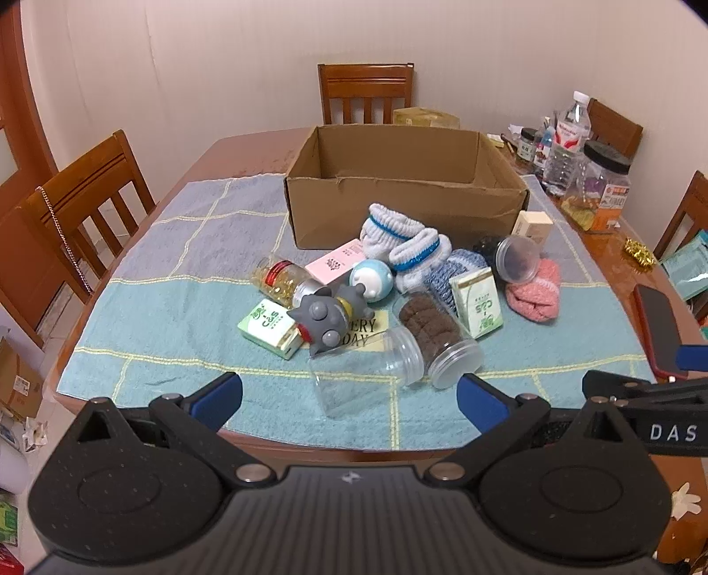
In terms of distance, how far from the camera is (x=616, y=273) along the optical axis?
392mm

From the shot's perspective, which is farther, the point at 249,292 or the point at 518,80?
the point at 518,80

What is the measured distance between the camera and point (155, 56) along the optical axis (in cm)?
98.9

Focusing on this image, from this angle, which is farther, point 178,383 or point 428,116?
point 428,116

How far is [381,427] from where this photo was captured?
267 mm

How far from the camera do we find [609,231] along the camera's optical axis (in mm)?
457

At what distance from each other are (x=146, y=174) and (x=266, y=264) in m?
1.591

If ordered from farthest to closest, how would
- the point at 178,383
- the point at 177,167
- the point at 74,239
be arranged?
the point at 177,167
the point at 74,239
the point at 178,383

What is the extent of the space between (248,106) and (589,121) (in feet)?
4.293

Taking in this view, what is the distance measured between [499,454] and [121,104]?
186.2 centimetres

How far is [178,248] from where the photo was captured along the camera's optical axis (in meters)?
0.455

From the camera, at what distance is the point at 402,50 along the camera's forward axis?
3.472ft

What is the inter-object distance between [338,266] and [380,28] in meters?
1.220

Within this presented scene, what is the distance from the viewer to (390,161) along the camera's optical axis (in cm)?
54.4

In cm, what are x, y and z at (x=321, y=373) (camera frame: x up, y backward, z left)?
(-6.8, -28.8, 2.6)

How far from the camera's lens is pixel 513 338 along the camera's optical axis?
323 millimetres

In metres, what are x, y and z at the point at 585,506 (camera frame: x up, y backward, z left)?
(-0.039, -0.040, -0.044)

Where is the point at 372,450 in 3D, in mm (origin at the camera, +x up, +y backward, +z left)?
(-127, -254, -19)

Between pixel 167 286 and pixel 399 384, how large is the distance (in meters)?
0.324

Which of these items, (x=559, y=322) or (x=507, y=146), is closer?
(x=559, y=322)

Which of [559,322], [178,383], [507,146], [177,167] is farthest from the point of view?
[177,167]

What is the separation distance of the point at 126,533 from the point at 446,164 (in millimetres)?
609

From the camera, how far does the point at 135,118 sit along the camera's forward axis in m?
1.193
